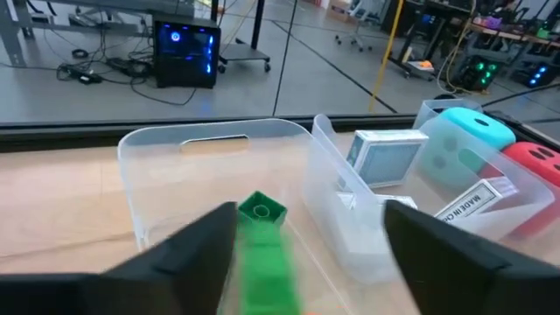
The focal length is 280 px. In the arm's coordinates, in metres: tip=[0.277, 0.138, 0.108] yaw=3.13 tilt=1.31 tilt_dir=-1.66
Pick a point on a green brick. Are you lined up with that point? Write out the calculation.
Green brick: at (263, 245)
Spot straight below the gripper: below the picture
Gap right in the picture ~ 0.001 m
Gap up in the picture ~ 0.041 m
Picture right, in the arm's axes = (cos(yaw), sin(yaw)) = (cos(3.13), sin(3.13)) = (-1.000, 0.012)
Picture up, in the arm's axes = (-sin(yaw), cos(yaw)) = (-0.012, -1.000)
Move = gap right * picture right + gap up * picture up = 0.001 * (-1.000, 0.012) + 0.041 * (-0.012, -1.000) = (-0.001, -0.041) m
Target = tip + move = (0.277, 0.138) + (-0.001, -0.041) = (0.276, 0.097) m
Distance to move = sqrt((-0.001)**2 + (-0.041)**2) = 0.041 m
Lined up (within 0.02 m)? 0.041 >= 0.02, so no
